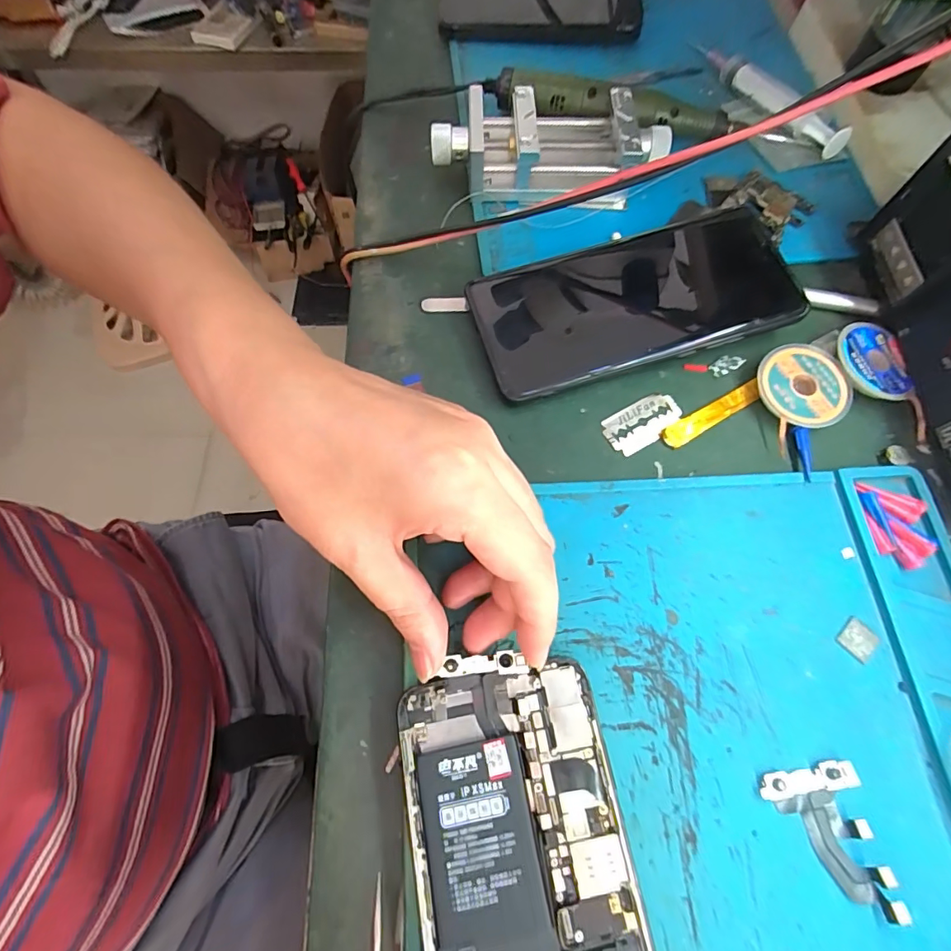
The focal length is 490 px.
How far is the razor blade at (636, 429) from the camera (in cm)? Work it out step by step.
Edges: (608, 443), (677, 404)
Actual size ≈ 4.0 cm
Apparent size = sqrt((677 - 608)^2 + (443 - 404)^2) = 79 px
Depth = focal length * actual size / apparent size = 490 * 4.0 / 79 = 24.8 cm
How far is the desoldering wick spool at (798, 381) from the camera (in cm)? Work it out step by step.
Edges: (757, 388), (852, 388)
Actual size ≈ 4.8 cm
Apparent size = 852 - 757 = 95 px
Depth = focal length * actual size / apparent size = 490 * 4.8 / 95 = 24.8 cm
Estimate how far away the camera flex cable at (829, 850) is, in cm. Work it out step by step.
Edges: (781, 769), (911, 924)
Actual size ≈ 7.4 cm
Apparent size = sqrt((911 - 781)^2 + (924 - 769)^2) = 202 px
Depth = focal length * actual size / apparent size = 490 * 7.4 / 202 = 18.0 cm
